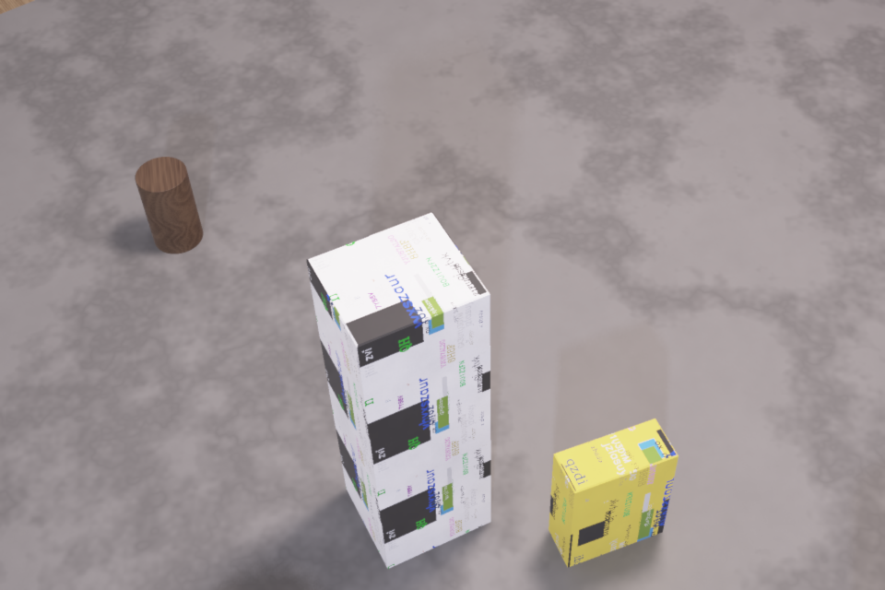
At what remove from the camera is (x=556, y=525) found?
2.439 ft

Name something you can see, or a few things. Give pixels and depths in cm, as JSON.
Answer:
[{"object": "box", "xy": [611, 491], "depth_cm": 69.7}]

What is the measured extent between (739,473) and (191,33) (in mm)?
653

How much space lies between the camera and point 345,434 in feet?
2.34

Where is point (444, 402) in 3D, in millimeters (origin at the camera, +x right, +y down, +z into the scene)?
(1, 58, 651)

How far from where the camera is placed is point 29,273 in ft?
3.04

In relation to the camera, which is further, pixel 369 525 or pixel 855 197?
pixel 855 197

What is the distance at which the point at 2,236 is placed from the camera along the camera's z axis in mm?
955

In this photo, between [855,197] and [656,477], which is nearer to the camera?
[656,477]

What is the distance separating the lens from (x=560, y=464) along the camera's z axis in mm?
694

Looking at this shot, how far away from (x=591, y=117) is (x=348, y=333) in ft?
1.64

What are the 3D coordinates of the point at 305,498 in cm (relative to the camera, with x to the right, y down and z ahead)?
(-9.0, 13.3, 78.7)

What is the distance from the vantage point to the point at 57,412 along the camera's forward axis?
0.84m

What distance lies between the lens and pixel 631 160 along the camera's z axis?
3.243 ft

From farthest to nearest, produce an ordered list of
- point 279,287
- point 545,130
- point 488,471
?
point 545,130, point 279,287, point 488,471

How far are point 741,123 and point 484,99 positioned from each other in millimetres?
220

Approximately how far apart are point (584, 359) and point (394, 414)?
0.830 ft

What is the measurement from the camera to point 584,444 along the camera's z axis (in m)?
0.70
